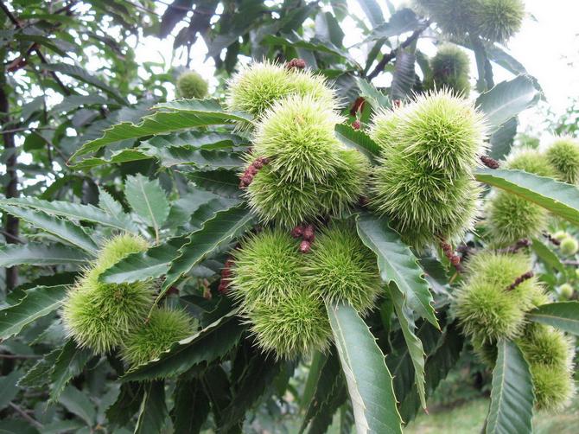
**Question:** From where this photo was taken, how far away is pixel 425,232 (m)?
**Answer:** It's roughly 0.439m from the lens.

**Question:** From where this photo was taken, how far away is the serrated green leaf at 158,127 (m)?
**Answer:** It's roughly 0.465m from the lens.

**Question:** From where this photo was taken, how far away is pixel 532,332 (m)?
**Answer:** It's roughly 0.572m from the lens.

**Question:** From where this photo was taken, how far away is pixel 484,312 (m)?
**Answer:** It's roughly 0.544m from the lens.

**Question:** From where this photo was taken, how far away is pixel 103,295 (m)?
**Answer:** It's roughly 0.452m from the lens.

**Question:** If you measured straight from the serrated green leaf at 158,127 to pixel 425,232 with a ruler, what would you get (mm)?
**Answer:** Just about 197mm.

